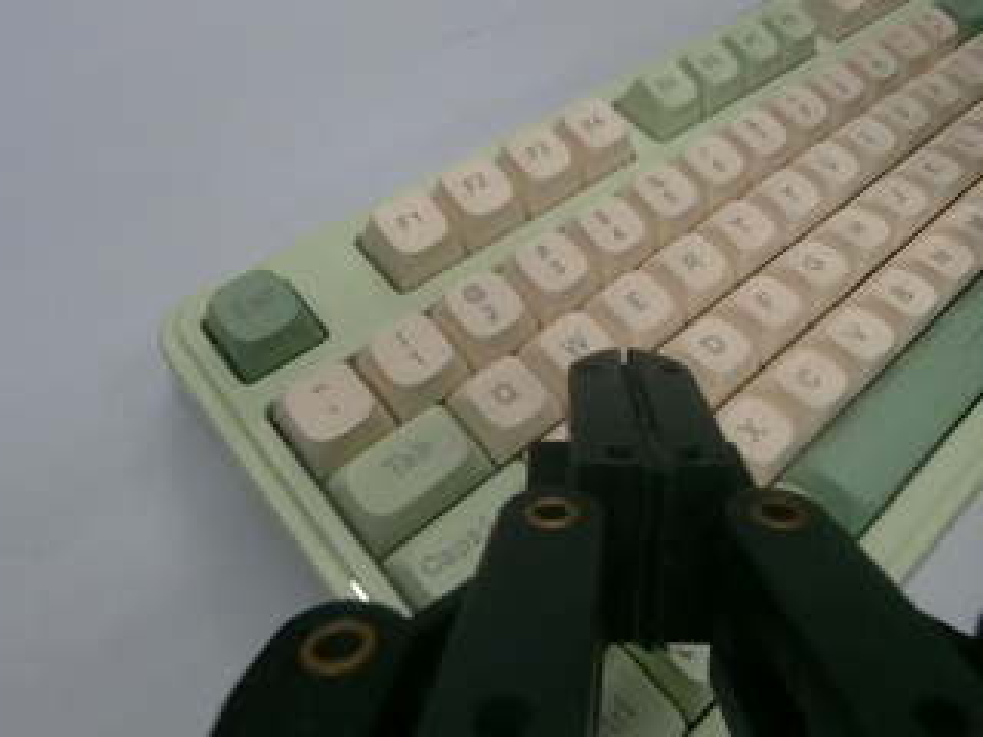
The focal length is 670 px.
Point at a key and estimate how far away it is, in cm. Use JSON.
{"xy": [425, 465], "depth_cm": 12.5}
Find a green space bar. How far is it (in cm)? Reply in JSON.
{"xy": [852, 468], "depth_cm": 13.3}
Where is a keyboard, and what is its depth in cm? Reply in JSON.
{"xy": [791, 216], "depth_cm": 16.9}
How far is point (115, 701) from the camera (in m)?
0.128
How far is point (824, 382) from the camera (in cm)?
14.2
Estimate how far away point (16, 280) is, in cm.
18.3
